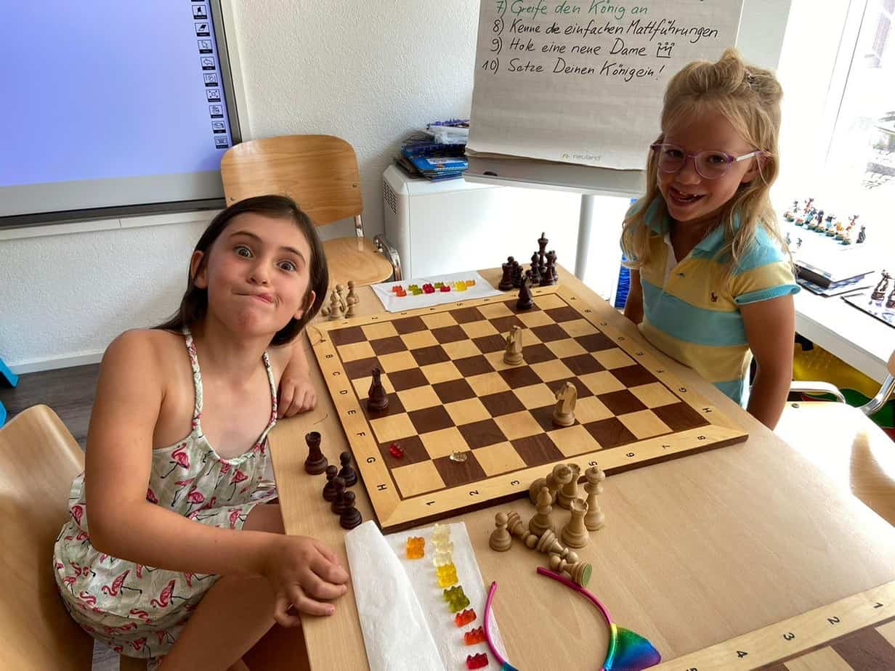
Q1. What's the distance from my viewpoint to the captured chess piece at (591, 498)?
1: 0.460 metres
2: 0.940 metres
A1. 2

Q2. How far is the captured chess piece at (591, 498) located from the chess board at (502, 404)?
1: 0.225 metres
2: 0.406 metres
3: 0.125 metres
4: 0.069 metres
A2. 1

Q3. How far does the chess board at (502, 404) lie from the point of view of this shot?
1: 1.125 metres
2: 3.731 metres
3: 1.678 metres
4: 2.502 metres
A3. 1

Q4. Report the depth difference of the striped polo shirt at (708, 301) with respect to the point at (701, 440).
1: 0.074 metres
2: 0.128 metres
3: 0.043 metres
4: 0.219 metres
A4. 4

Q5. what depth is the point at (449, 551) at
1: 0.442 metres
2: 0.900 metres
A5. 2

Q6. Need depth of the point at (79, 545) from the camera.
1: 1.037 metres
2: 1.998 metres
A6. 1

